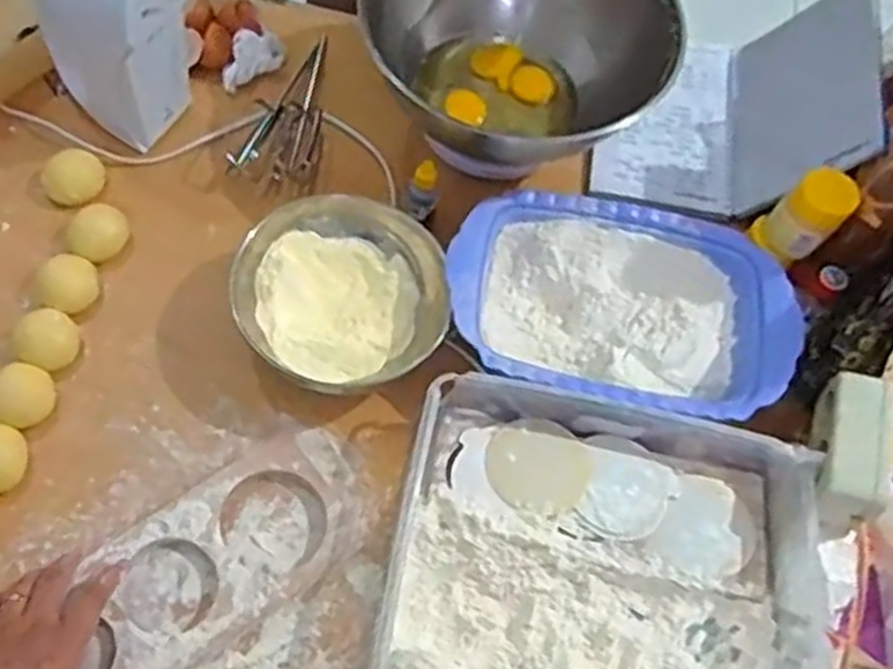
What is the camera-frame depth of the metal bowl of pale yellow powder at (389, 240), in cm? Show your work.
Edge pixels: (227, 293), (449, 293)
True size across the view ≈ 18.0 cm
Size in pixels = 449 - 227 = 222 px
Focal length ≈ 860 px
Depth = focal length × true size / size in pixels = 860 × 18.0 / 222 = 69.7 cm
